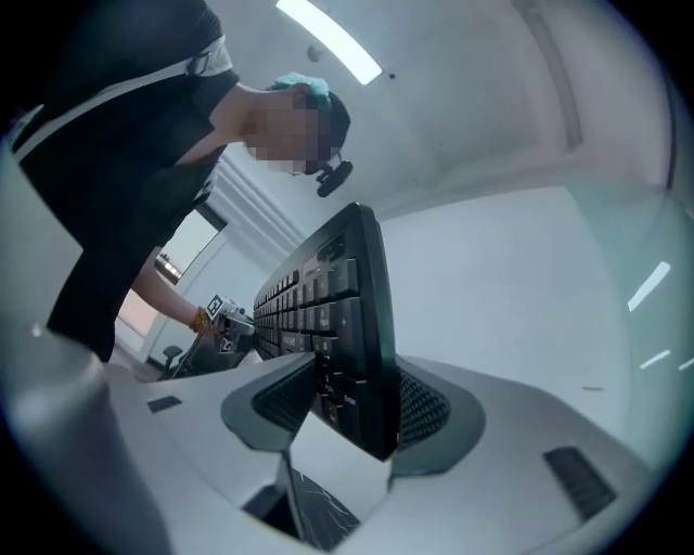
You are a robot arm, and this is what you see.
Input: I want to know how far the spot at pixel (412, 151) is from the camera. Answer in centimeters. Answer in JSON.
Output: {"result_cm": 165.9}
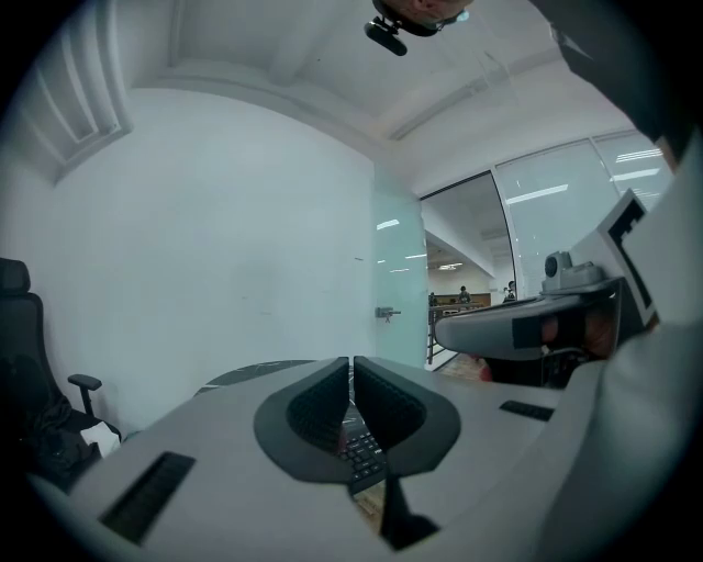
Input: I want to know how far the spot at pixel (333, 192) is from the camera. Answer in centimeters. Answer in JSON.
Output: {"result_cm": 124.7}
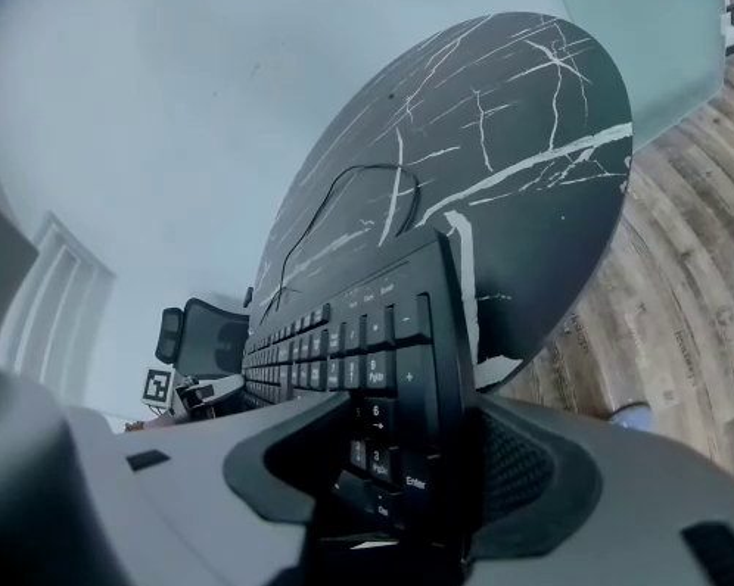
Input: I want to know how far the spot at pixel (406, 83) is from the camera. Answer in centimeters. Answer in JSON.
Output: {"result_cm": 29.0}
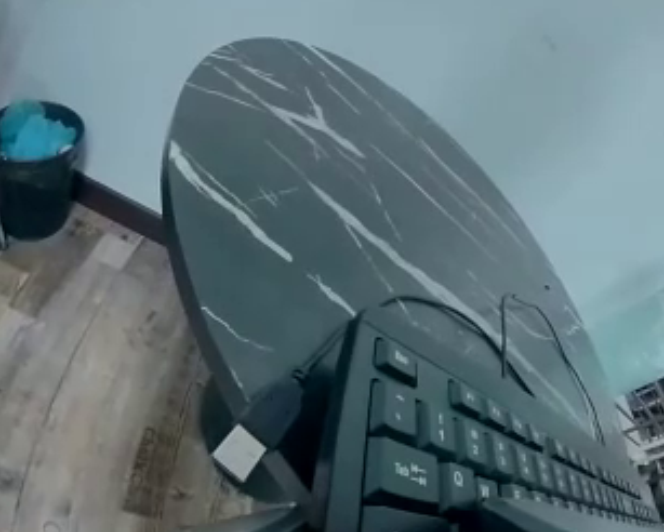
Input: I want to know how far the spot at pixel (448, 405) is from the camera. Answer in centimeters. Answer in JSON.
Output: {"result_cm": 11.2}
